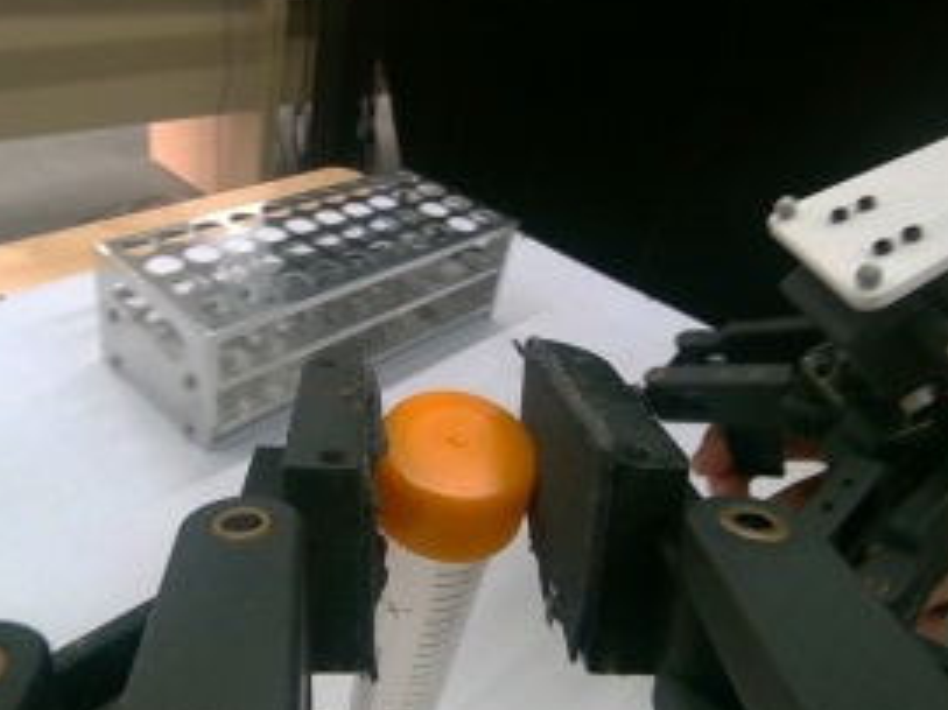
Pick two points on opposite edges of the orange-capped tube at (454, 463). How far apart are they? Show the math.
Physical size ≈ 2.2 cm
Edge pixels: (454, 393), (454, 561)
Apparent size = 561 − 393 = 168 px
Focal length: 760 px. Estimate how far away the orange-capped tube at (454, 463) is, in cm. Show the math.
Distance from the camera = focal length × physical size ÷ apparent size = 760 × 2.2 ÷ 168 = 10.0 cm
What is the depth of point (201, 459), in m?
0.384
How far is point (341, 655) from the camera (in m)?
0.081
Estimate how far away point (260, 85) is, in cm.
179.3
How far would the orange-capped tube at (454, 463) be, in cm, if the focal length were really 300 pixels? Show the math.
Distance from the camera = focal length × physical size ÷ apparent size = 300 × 2.2 ÷ 168 = 3.9 cm
